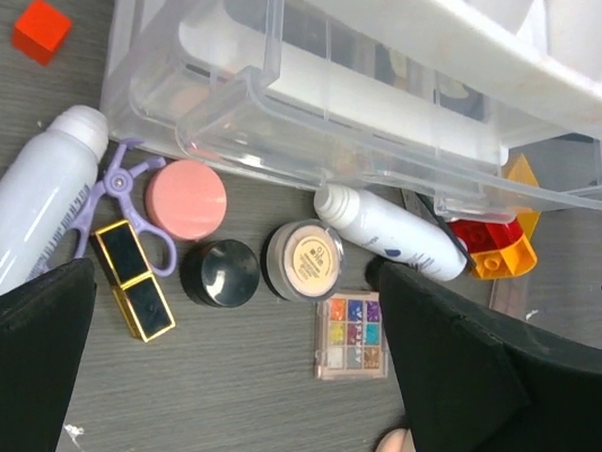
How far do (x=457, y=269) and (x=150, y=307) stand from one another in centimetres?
27.5

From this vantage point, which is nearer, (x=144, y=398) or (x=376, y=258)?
(x=144, y=398)

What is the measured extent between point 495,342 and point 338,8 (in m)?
0.126

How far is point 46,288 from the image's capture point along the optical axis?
0.352 ft

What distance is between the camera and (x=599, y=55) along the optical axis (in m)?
0.230

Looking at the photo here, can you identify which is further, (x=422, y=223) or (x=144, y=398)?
(x=422, y=223)

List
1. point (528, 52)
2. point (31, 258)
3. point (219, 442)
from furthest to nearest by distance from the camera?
point (219, 442) → point (31, 258) → point (528, 52)

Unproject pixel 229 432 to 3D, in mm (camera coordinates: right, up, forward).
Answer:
(-51, -144, 341)

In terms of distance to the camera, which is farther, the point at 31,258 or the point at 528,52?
the point at 31,258

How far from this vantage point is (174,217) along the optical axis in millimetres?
313

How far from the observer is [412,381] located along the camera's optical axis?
12.3 cm

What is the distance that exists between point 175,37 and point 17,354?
0.151m

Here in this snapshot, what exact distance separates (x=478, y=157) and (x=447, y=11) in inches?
6.32

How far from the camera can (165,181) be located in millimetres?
311

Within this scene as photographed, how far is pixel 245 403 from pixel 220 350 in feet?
0.143

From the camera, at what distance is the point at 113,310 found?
0.982ft

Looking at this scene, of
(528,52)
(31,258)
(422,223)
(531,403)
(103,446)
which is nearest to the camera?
(531,403)

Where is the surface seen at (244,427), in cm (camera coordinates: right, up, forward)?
(-4.1, -14.3, 34.7)

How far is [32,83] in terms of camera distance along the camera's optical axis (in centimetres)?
28.2

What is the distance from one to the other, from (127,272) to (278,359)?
0.142 metres

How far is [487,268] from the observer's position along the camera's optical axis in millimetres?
496

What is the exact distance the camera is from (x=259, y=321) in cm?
36.4

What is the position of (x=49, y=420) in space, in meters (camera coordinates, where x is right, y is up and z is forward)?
(-0.059, -0.046, 0.108)
